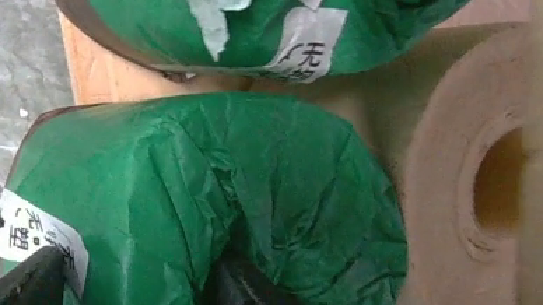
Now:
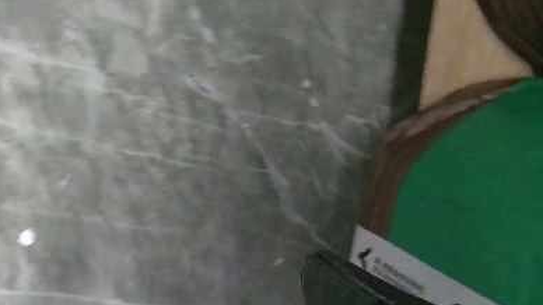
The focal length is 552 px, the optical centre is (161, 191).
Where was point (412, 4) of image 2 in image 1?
hidden
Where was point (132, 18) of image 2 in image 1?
out of view
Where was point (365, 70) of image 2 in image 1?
hidden
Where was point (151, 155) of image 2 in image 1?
out of view
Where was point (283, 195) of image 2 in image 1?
hidden
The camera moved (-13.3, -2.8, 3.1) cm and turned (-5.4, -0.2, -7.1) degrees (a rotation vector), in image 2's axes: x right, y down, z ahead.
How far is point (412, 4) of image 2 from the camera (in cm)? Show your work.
In image 1: hidden, so can't triangulate
Depth ≈ 26.1 cm
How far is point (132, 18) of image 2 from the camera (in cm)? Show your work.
In image 1: out of view, so can't triangulate
Depth ≈ 22.1 cm
